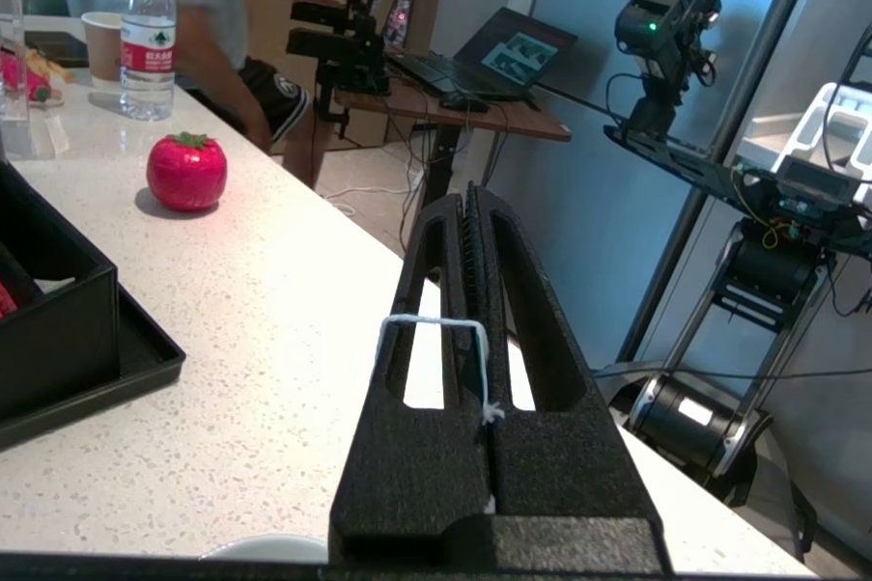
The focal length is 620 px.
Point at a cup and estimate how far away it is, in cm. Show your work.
Location: (100, 22)
Endpoints: (100, 12), (100, 79)
Span in pixels = 79 - 12 = 67 px
True span ≈ 9.1 cm
Depth = focal length × true span / span in pixels = 620 × 9.1 / 67 = 84.2 cm
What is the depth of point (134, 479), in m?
0.334
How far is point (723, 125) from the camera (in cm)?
136.0
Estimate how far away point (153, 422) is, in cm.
37.1
